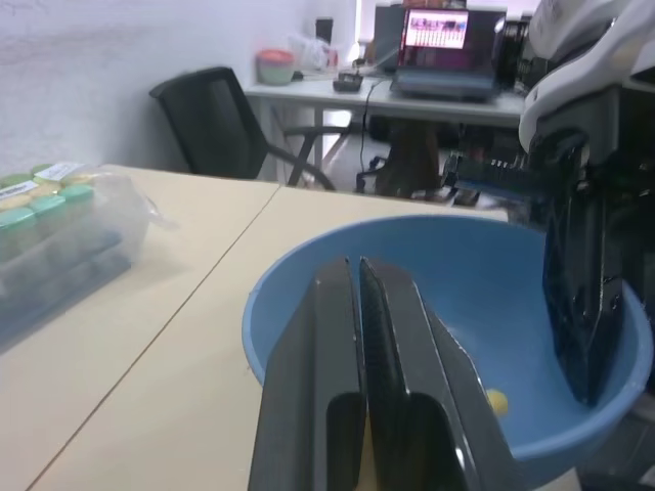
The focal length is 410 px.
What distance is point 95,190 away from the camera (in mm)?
451

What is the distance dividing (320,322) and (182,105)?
3.244 ft

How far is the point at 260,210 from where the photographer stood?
2.123 feet

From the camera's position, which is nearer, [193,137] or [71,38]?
[71,38]

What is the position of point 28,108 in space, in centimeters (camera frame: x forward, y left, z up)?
(63.2, 47.3, 21.8)

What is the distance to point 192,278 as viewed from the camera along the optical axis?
0.491m

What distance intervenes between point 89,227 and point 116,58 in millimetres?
531

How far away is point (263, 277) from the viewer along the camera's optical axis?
207mm

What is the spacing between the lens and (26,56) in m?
0.617

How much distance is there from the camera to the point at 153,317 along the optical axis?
1.424 ft

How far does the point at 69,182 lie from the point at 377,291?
1.613 feet

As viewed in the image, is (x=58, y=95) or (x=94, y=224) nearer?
(x=94, y=224)

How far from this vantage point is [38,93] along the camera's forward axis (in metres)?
0.645

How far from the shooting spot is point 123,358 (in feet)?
1.258

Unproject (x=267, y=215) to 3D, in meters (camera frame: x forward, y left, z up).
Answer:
(0.631, 0.093, 0.049)

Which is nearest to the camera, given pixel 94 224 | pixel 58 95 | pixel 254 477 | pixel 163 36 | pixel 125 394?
pixel 254 477

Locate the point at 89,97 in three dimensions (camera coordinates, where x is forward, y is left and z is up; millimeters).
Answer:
(744, 442, 277)

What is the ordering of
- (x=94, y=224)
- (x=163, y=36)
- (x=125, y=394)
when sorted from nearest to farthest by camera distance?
(x=125, y=394)
(x=94, y=224)
(x=163, y=36)

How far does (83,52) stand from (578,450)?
0.889m

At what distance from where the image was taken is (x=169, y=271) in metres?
0.503

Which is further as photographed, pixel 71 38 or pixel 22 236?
pixel 71 38

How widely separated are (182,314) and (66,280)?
124 millimetres

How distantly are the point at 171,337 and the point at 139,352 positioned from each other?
0.106ft
